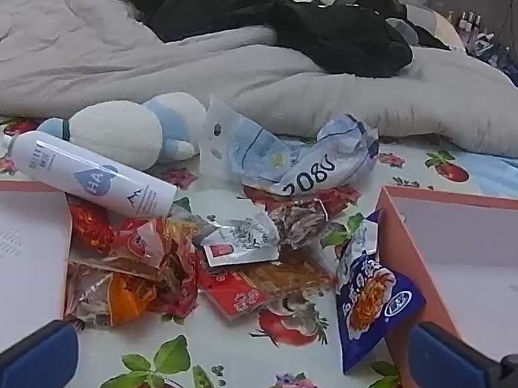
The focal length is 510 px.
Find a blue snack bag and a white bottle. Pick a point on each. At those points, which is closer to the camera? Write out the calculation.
Blue snack bag: pixel (376, 298), depth ≈ 50.5 cm
White bottle: pixel (79, 171), depth ≈ 59.5 cm
Depths: 50.5 < 59.5
Answer: blue snack bag
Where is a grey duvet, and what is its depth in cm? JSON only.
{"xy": [3, 50], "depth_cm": 95.4}
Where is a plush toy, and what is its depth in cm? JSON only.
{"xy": [159, 131], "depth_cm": 69.9}
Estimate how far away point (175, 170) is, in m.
0.766
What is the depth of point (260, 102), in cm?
85.8
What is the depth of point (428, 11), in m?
1.788
